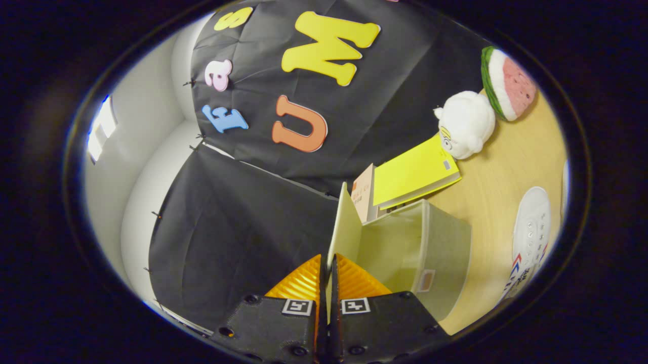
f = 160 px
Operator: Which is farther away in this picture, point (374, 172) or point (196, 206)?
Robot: point (196, 206)
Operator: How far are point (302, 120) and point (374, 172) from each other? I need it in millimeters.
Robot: approximately 406 mm
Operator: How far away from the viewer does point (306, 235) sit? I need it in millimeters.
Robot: approximately 915 mm
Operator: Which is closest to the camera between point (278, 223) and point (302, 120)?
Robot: point (302, 120)
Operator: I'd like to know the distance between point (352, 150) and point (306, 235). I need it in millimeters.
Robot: approximately 604 mm
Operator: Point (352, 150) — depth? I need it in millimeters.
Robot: approximately 736 mm
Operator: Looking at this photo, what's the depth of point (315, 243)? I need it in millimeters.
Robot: approximately 908 mm
